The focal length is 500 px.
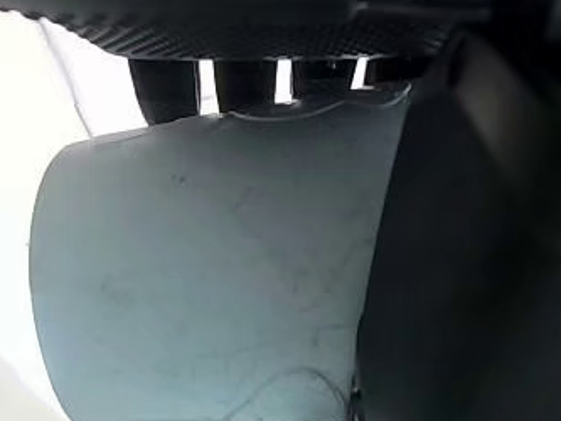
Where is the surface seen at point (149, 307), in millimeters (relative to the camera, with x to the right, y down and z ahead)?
(-20, 15, 76)

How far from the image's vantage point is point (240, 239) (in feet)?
0.244

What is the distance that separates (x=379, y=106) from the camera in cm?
7.9

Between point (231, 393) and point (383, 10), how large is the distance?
0.057m

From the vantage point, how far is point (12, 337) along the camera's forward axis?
0.889 feet

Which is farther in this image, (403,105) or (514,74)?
(403,105)

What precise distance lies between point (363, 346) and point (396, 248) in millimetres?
17

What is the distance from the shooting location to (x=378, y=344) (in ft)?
0.222

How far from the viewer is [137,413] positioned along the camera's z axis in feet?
0.262

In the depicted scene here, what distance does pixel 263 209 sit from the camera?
7.4 cm

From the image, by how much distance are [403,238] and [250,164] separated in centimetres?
2.6

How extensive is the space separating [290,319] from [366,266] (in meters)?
0.013

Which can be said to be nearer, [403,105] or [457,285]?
[457,285]

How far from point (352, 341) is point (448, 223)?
0.027 m

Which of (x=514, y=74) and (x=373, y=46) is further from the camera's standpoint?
(x=373, y=46)

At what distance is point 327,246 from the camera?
7.2 cm

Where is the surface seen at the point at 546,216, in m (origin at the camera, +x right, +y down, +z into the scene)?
(0.023, 0.000, 0.046)

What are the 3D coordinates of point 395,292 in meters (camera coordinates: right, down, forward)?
(0.014, 0.010, 0.064)

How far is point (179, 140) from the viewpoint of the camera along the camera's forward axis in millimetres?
81

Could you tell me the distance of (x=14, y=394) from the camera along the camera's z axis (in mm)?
268
